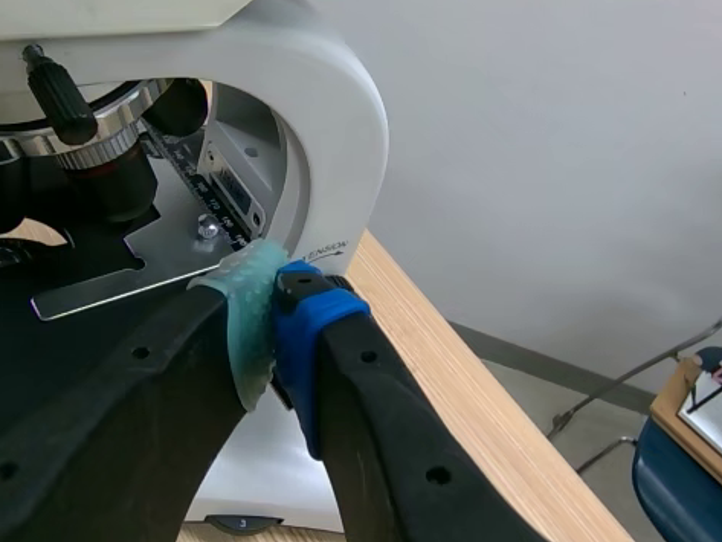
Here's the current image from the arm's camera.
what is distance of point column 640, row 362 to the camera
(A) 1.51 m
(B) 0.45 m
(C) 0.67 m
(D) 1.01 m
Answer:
A
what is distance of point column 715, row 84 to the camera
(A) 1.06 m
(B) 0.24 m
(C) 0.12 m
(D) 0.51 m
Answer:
A
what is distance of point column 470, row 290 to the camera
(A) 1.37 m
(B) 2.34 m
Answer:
A
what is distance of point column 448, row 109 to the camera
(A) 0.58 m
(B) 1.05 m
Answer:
B
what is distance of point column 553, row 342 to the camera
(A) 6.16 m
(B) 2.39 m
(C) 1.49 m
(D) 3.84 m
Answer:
C
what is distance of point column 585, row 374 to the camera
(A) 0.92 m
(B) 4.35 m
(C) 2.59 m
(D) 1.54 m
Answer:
D
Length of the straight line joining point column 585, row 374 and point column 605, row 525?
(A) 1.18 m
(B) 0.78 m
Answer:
A
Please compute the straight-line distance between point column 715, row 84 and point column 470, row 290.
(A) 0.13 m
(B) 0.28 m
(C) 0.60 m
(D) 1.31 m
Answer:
C
